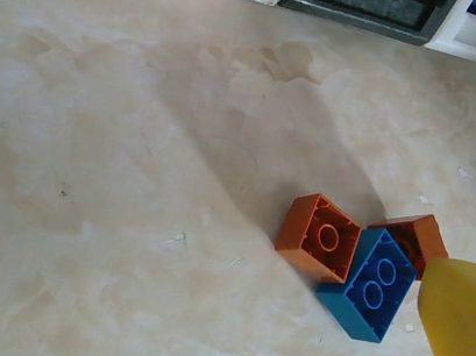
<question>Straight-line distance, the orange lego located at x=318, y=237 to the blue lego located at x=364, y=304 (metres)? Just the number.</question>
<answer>0.041</answer>
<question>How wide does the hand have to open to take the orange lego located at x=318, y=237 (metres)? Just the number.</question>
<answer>0.037</answer>
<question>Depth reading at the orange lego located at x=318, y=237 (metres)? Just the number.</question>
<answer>0.222</answer>
